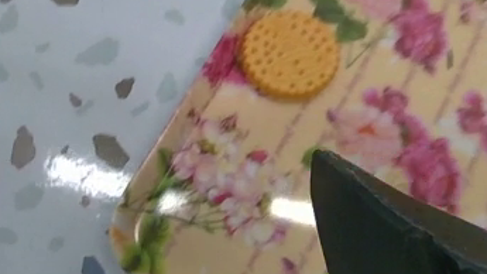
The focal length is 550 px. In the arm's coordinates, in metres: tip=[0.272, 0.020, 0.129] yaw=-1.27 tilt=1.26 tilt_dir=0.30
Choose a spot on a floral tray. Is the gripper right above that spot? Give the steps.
Floral tray: at (467, 61)
Where the gripper would land: (160, 227)
Offset right in the image ≈ 0.158 m
Offset up in the image ≈ 0.082 m
Image right, in the arm's axes = (cos(yaw), sin(yaw)) = (cos(-1.27), sin(-1.27)) = (0.296, -0.955)
Image up, in the arm's axes = (-sin(yaw), cos(yaw)) = (0.955, 0.296)
Move = offset right * image right + offset up * image up = 0.158 * (0.296, -0.955) + 0.082 * (0.955, 0.296) = (0.125, -0.127) m
New position = tip + move = (0.272, 0.020) + (0.125, -0.127) = (0.397, -0.107) m
Length of the move = sqrt(0.125^2 + (-0.127)^2) = 0.178 m
Lined up (within 0.02 m)? 0.178 >= 0.02, so no
